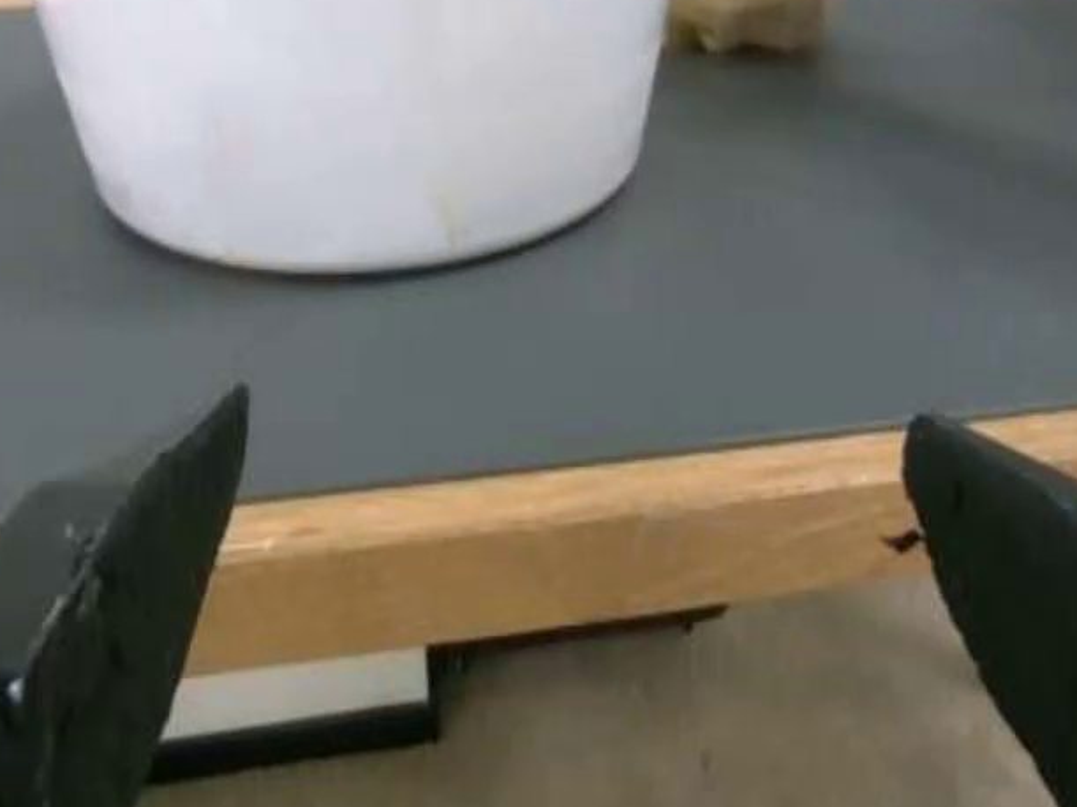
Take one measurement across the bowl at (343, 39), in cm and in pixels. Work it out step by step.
True size ≈ 18.6 cm
Edges: (46, 39), (663, 39)
Apparent size = 663 - 46 = 617 px
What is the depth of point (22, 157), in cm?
32.0
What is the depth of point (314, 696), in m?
1.117
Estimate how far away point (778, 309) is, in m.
0.241
